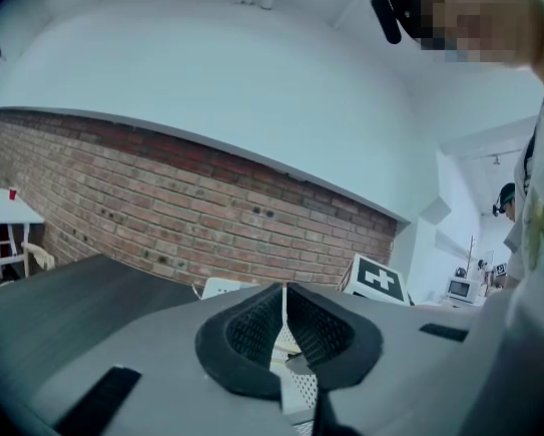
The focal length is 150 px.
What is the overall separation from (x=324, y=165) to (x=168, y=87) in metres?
0.87

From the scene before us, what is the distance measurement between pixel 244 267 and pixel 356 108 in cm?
118.9

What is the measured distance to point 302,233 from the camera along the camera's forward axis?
821 mm

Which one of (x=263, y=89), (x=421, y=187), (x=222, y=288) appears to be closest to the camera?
(x=222, y=288)

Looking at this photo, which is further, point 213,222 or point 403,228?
point 403,228

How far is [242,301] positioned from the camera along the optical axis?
0.08 meters

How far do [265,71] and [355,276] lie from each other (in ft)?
3.24

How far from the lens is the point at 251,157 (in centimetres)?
67.1

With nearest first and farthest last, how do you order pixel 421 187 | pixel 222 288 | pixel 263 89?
pixel 222 288, pixel 263 89, pixel 421 187

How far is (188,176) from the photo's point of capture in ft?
2.21

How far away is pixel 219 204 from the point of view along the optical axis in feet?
2.34

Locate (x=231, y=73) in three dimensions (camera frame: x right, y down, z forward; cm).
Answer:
(-22.1, -73.1, 57.3)

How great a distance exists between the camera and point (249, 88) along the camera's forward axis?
600 millimetres

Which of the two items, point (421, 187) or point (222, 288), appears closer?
point (222, 288)

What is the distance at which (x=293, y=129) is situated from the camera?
65.9 cm

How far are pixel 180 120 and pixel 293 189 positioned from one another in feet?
2.10

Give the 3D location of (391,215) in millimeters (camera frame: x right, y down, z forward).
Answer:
(859, -4, 905)

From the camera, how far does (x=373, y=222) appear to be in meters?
0.96

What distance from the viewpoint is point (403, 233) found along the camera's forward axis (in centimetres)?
96.0

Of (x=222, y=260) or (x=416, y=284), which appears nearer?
(x=222, y=260)

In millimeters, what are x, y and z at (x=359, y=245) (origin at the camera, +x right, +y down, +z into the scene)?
(590, 192, 928)

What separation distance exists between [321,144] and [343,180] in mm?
224

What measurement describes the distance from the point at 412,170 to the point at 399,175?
0.802ft
